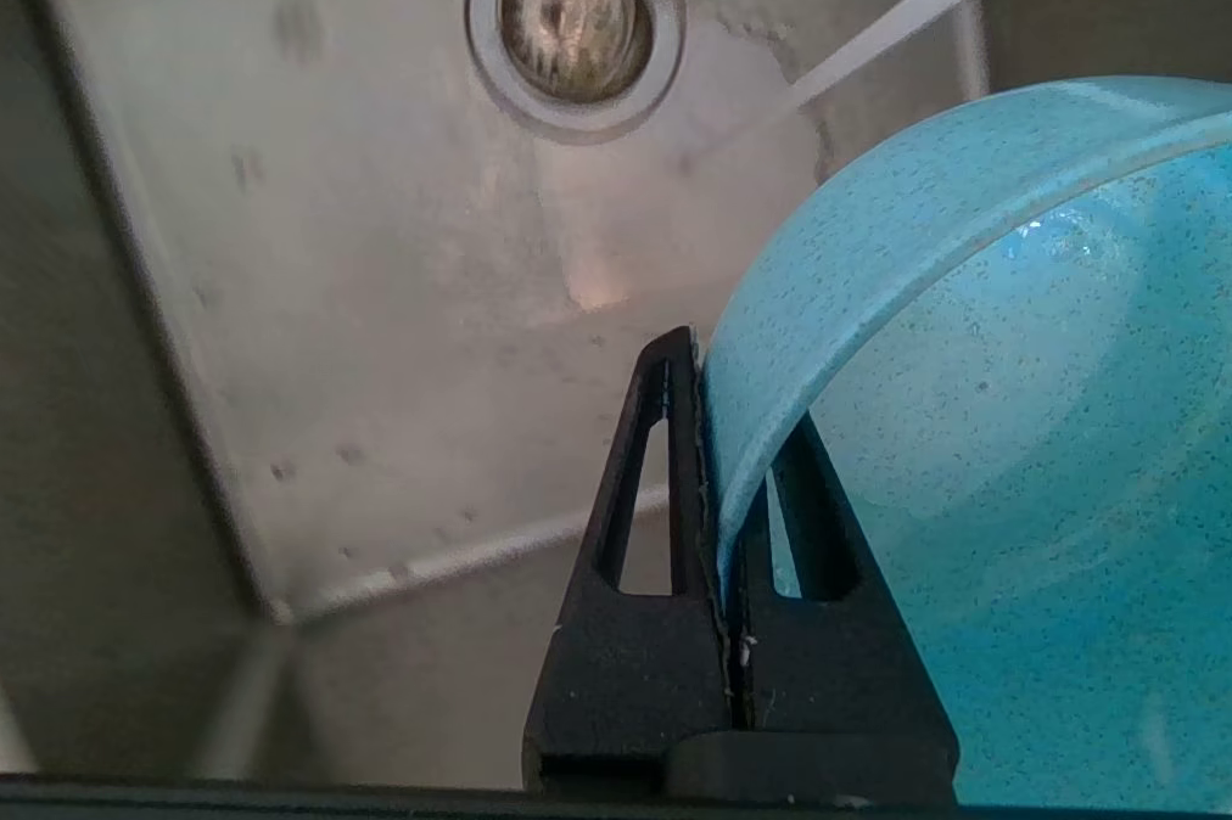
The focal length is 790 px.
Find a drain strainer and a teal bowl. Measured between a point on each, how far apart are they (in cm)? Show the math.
Drain strainer: pixel (575, 3), depth ≈ 40.2 cm
Teal bowl: pixel (1067, 307), depth ≈ 14.3 cm
Difference across the image ≈ 21.2 cm
Depth difference = 40.2 - 14.3 = 25.9 cm
Straight-line distance = √(difference across the image² + depth difference²) = √(21.2² + 25.9²) = 33.5 cm
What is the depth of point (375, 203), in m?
0.39
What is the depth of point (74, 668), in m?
0.24
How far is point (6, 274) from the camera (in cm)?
25.9
